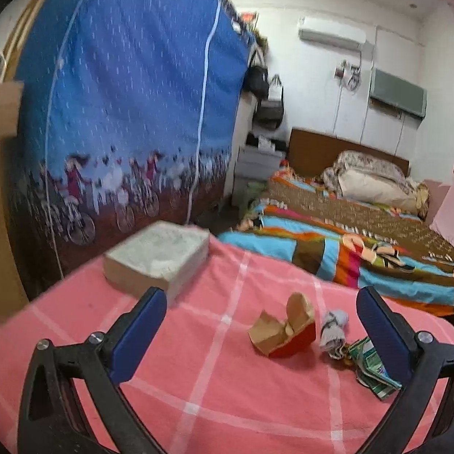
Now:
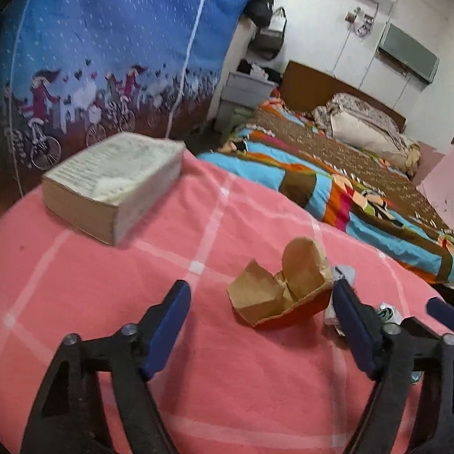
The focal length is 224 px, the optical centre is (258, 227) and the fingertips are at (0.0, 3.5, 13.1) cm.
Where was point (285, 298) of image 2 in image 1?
[288, 334]
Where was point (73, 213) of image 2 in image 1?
[132, 284]
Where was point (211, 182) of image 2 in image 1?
[232, 260]
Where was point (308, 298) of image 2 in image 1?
[299, 330]
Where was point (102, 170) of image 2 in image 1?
[151, 254]
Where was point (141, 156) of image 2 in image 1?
[177, 243]
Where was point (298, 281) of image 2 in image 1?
[298, 322]
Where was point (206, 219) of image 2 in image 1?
[231, 287]
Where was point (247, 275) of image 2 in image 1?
[260, 321]
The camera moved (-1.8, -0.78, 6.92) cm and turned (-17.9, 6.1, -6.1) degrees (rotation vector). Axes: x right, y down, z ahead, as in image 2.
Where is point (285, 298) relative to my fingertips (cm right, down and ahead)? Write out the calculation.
Match in image 1: (288, 334)
Lens distortion: too large to triangulate
Depth by eye ≈ 11.9 cm
Right of the camera = (x − centre x) × depth ÷ focal length = (285 − 258) × 11.9 ÷ 224 = 1.4 cm
Down from the camera = (y − centre y) × depth ÷ focal length = (298 − 227) × 11.9 ÷ 224 = 3.8 cm
Offset = (right, down, depth) − fingertips = (1.4, 3.8, 11.9) − (0.0, 3.5, 13.1) = (1.4, 0.3, -1.2) cm
If I closed now, would that point be between the fingertips? yes
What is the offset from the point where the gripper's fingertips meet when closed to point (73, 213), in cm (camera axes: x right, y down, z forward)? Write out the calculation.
Match in image 1: (132, 284)
Lens distortion: too large to triangulate
Depth by eye ≈ 12.5 cm
Right of the camera ≈ -13.9 cm
Down from the camera ≈ -1.0 cm
Offset = (right, down, depth) − fingertips = (-13.9, -1.0, 12.5) − (0.0, 3.5, 13.1) = (-13.9, -4.5, -0.6) cm
If I closed now, would that point be between the fingertips? no
